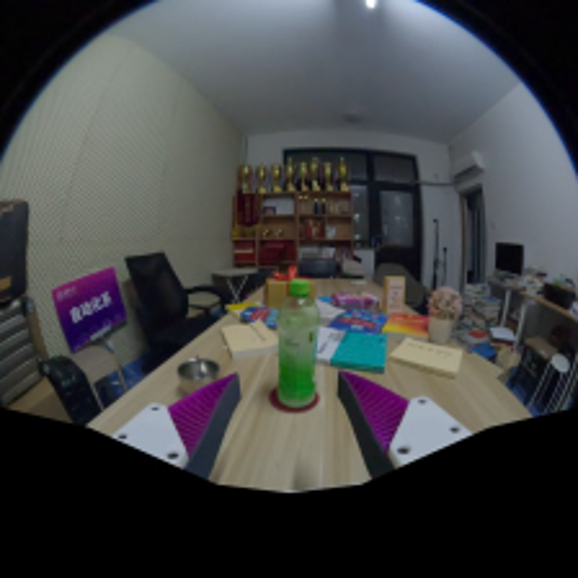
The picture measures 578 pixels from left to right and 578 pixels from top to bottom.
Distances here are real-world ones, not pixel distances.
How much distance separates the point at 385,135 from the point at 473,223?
2243mm

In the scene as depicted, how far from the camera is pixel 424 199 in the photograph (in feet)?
10.066

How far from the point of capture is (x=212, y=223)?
2613mm

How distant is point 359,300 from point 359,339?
0.318 meters

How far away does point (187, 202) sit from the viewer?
6.635 ft

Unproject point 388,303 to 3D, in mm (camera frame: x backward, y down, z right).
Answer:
(-785, 58, 365)

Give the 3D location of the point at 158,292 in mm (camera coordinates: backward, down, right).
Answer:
(-1324, 34, -880)

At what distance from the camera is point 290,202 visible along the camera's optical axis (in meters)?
3.125

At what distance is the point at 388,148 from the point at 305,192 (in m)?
1.703

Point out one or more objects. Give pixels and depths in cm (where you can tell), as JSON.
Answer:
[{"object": "green bottle", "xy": [298, 349], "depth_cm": 30.8}, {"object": "purple sign", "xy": [94, 308]}, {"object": "dark red coaster", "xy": [295, 408], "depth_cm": 33.5}, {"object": "metal bowl", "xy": [199, 372], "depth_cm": 34.6}, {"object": "wooden table", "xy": [272, 445], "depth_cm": 25.3}]

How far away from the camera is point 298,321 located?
0.301 metres

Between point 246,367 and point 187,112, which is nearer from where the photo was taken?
point 246,367

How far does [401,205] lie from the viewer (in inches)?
123.58

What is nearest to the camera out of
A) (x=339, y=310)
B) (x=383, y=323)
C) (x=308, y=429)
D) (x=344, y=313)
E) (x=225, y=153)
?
(x=308, y=429)

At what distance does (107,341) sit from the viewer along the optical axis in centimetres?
112.3

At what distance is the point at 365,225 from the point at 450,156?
7.761ft

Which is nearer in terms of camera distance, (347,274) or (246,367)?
(246,367)

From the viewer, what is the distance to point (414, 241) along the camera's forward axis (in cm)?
322.7
